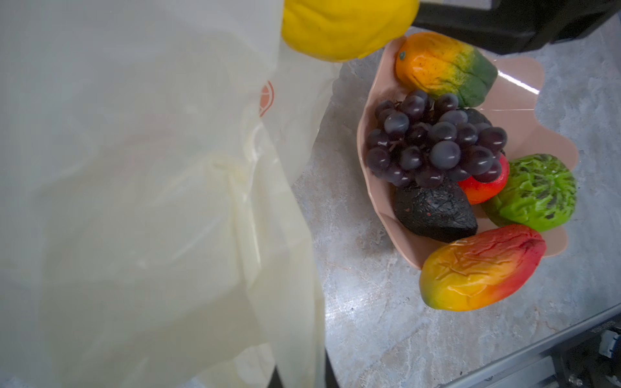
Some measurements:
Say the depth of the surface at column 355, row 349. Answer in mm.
228

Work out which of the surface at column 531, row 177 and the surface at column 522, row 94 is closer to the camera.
surface at column 531, row 177

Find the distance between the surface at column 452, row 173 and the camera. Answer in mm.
167

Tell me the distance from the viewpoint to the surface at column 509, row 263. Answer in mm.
166

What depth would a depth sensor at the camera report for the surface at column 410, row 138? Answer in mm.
173

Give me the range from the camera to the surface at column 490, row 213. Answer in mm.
229

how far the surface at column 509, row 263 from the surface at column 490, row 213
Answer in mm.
80

